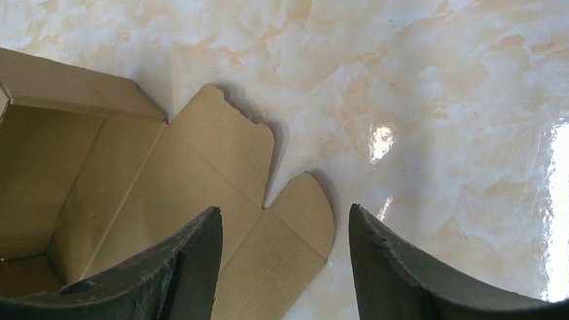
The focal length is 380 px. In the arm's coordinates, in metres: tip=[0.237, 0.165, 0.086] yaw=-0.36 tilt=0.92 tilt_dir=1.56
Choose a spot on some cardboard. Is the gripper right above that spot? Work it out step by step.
Cardboard: at (92, 180)
Going straight down, the gripper lands at: (341, 193)
Offset right in the picture ≈ -0.198 m
Offset up in the picture ≈ 0.000 m
Picture right, in the arm's axes = (cos(yaw), sin(yaw)) = (cos(-0.36), sin(-0.36)) = (0.936, -0.352)
Picture up, in the arm's axes = (-sin(yaw), cos(yaw)) = (0.352, 0.936)
Move = offset right · picture right + offset up · picture up = -0.198 · (0.936, -0.352) + 0.000 · (0.352, 0.936) = (-0.185, 0.070) m
Goal = tip + move = (0.237, 0.165) + (-0.185, 0.070) = (0.052, 0.235) m
Distance to move = √((-0.185)² + 0.070²) = 0.198 m
Lined up (within 0.02 m)? 0.198 ≥ 0.02, so no
